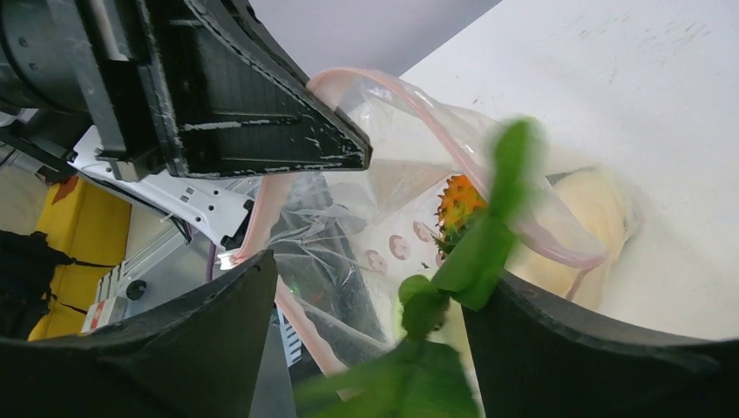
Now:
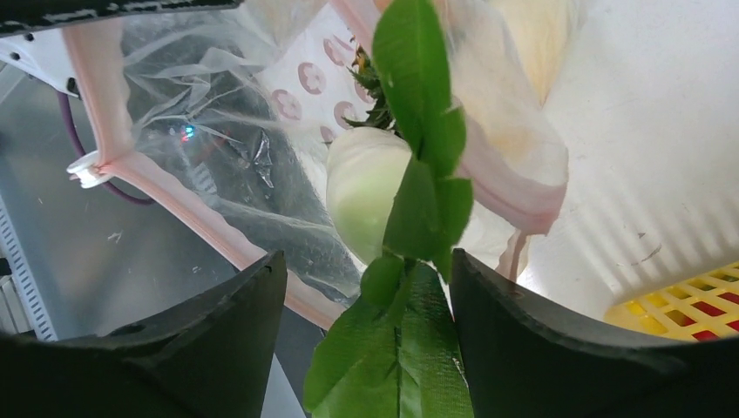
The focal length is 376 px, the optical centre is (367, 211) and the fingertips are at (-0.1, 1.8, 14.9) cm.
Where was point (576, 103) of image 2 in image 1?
[650, 284]
